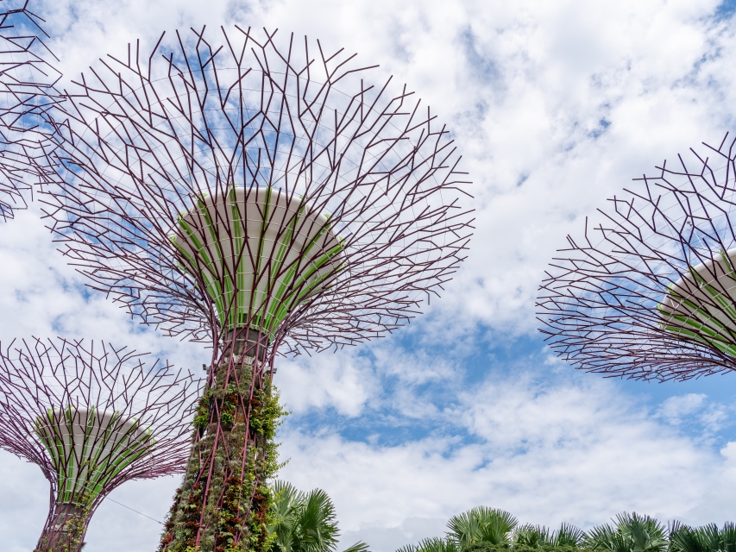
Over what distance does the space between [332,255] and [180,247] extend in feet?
11.4

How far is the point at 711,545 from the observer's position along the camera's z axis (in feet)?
45.1

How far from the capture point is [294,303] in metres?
14.2

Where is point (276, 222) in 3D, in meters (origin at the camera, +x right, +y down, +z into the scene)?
(-2.03, -1.19, 13.98)

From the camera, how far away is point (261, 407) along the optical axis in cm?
1257

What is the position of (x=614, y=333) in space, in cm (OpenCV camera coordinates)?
(686, 159, 1771)

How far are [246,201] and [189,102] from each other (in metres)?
2.25

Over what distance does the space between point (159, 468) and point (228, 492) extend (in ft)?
43.9

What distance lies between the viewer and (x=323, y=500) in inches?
647

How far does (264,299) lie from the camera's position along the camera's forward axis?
1370 cm

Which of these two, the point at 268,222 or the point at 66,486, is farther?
the point at 66,486

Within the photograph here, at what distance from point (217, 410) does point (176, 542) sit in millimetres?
2443

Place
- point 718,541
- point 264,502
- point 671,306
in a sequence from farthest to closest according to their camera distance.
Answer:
point 671,306, point 718,541, point 264,502

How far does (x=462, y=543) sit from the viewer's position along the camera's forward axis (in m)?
16.8

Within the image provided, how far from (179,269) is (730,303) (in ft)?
42.9

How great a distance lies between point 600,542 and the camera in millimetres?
15719

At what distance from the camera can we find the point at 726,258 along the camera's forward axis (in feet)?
48.1

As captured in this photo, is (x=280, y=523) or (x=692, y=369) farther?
(x=692, y=369)

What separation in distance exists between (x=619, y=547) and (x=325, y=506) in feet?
23.6

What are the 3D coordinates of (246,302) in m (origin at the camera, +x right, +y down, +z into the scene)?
(-2.62, 0.57, 13.59)

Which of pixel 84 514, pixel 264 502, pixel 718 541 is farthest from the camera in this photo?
pixel 84 514

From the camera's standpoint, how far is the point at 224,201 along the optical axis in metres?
12.6
